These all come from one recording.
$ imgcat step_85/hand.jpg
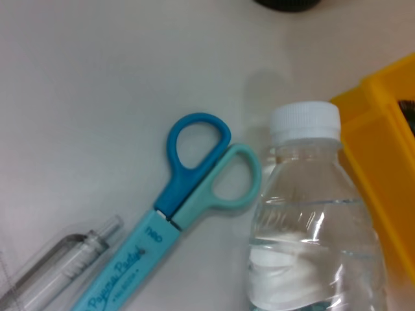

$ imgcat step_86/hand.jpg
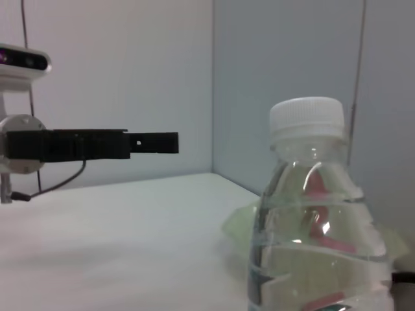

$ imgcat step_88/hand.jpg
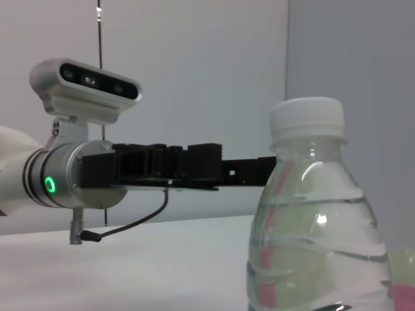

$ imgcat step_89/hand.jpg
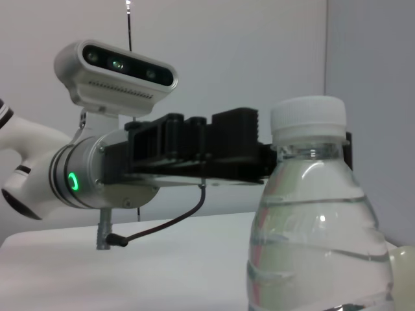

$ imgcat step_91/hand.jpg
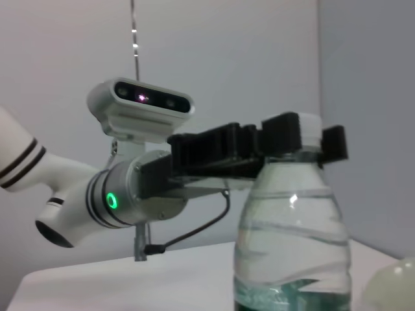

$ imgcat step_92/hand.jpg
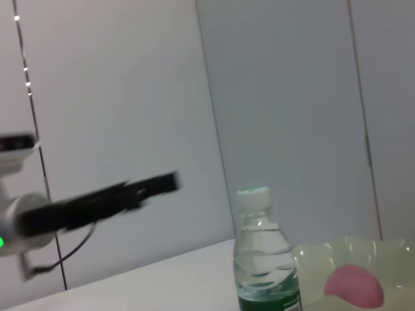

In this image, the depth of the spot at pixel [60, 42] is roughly 0.77 metres.
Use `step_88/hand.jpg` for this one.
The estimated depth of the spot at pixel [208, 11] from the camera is 0.77 metres.
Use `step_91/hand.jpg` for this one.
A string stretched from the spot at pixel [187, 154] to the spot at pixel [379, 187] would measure 0.59 metres.
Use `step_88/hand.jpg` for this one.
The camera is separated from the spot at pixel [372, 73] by 0.61 metres.
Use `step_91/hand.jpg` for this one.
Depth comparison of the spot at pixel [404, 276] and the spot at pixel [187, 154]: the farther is the spot at pixel [404, 276].
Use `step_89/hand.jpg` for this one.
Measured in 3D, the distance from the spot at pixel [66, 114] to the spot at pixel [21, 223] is 0.21 metres.
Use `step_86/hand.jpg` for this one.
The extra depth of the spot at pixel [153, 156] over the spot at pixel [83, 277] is 0.41 metres.
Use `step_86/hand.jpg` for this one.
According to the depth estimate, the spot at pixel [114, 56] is 0.79 metres from the camera.
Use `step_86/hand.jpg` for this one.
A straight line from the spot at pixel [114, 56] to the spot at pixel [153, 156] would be 0.23 metres long.
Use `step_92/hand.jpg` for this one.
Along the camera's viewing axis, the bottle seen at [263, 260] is 0.35 metres out.
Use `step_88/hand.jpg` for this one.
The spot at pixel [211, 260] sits 0.60 metres from the camera.
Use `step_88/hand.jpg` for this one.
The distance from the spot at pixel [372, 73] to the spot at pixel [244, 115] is 0.29 metres.
